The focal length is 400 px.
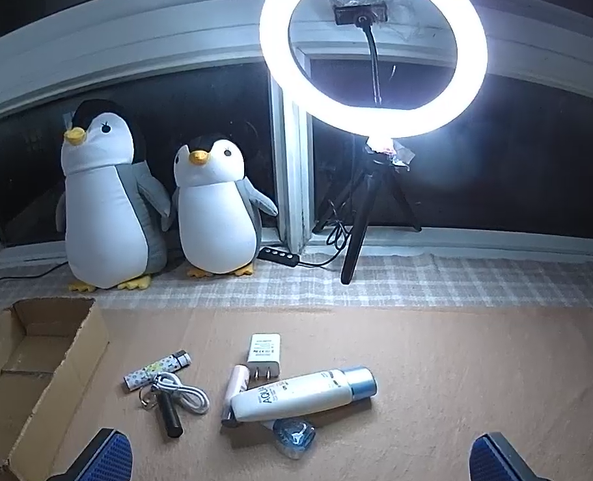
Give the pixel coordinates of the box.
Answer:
(16, 392)

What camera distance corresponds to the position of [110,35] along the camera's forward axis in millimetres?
505

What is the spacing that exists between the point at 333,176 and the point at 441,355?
32.9 centimetres

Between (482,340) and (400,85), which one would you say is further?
(400,85)

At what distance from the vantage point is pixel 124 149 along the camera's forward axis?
1.820 feet

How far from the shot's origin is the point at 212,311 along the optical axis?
0.538 m

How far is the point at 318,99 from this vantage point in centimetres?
49.9

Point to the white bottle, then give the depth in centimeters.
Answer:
(300, 398), 35.8 centimeters

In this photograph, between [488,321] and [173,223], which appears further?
[173,223]

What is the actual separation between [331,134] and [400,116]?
145mm

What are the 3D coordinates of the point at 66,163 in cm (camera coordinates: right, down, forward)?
(-35.0, -13.4, 54.0)

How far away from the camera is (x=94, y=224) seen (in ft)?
1.824

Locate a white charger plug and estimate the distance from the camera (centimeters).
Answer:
[265,359], 42.0 centimeters

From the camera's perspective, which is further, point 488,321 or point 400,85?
point 400,85

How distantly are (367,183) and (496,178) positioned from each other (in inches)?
10.62

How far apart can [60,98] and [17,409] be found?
524mm

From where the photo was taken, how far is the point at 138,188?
1.901 feet

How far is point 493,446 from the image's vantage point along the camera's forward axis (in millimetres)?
87

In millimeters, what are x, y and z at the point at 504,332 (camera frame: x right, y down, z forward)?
(278, 113, 475)

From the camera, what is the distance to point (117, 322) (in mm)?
522
